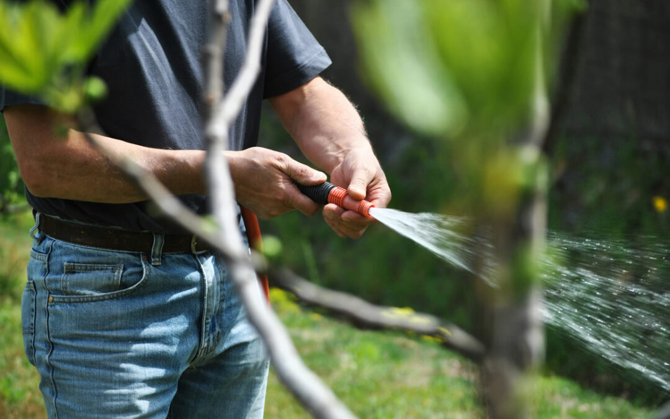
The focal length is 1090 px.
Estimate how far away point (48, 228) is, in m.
1.436
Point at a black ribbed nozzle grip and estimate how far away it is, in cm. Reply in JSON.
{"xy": [317, 192], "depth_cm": 145.0}
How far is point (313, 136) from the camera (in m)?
1.620
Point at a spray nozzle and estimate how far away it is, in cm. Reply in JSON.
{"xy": [335, 197], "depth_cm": 143.8}
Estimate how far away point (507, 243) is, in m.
0.687
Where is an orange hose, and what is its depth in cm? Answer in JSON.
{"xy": [255, 243], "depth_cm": 158.5}
